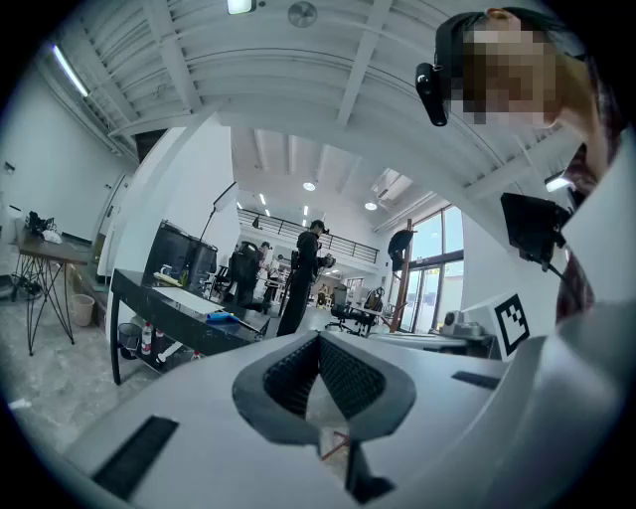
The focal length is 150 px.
What's the camera's distance to the surface at column 355, row 189? Answer in m.
The camera is 6.62 m from the surface at column 355, row 189.
Which is closer: the surface at column 205, row 261, the surface at column 318, row 200?
The surface at column 205, row 261 is nearer.
Which one is farther, camera-wise: the surface at column 251, row 172 or the surface at column 200, row 300?
The surface at column 251, row 172 sits farther back.
Q: distance between the surface at column 251, row 172 and the surface at column 400, row 203? Answer in m.
Approximately 7.74 m.
i need the depth for the surface at column 400, row 203
Answer in m.
The surface at column 400, row 203 sits about 5.85 m away.
